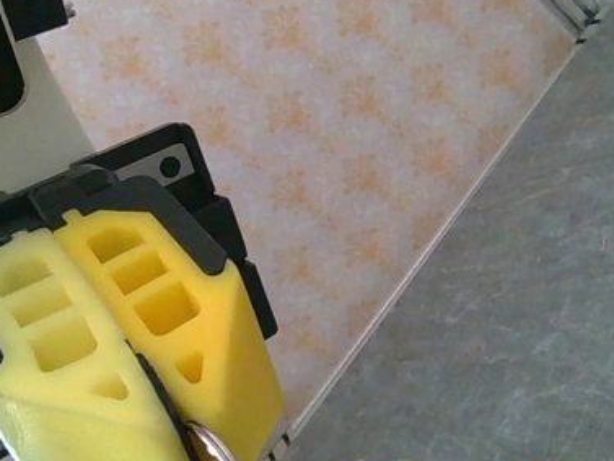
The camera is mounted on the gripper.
### how far away is point [510, 404] from the camera in this shot
Answer in a sentence.
The camera is 19.7 in from point [510, 404].

### Please give distance of point [381, 321] from point [297, 194]. Tell me briefly.
7.4 in

### Report the depth value at point [18, 355]. Answer in a sentence.
I'd say 4.0 in.

### Compare the depth of point [158, 235] and point [323, 308]. Which is farther? Answer in a sentence.
That would be point [323, 308].

### Distance of point [297, 194] from the lens? Answer in a sentence.
Its depth is about 31.2 in.

### Length of the straight line joining point [302, 298] and point [18, 355]? Tell me briefly.
roughly 28.3 in

### What depth would a depth sensor at the camera report for point [302, 298]? Answer in a sentence.
That's 32.1 in.

